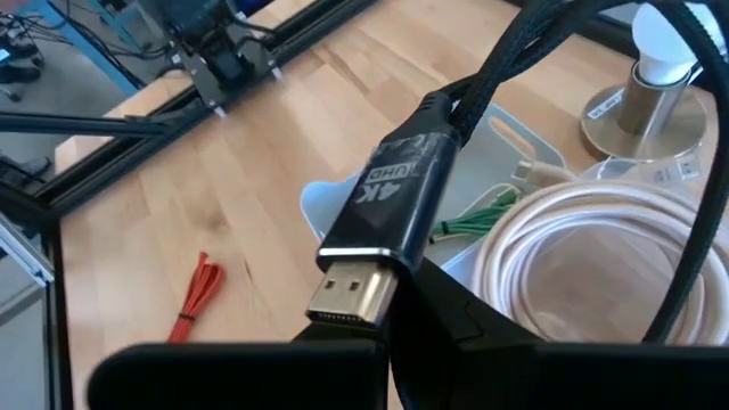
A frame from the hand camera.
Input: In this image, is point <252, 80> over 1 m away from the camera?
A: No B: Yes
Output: A
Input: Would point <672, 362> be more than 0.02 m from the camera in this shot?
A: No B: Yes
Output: B
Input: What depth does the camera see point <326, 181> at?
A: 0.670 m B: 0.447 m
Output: B
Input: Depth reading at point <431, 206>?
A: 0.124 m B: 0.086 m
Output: B
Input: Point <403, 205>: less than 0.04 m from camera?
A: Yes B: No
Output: B
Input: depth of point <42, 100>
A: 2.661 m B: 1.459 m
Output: A
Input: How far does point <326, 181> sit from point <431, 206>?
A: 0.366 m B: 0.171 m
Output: A
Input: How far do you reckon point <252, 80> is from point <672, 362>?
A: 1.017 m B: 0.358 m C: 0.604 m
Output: C
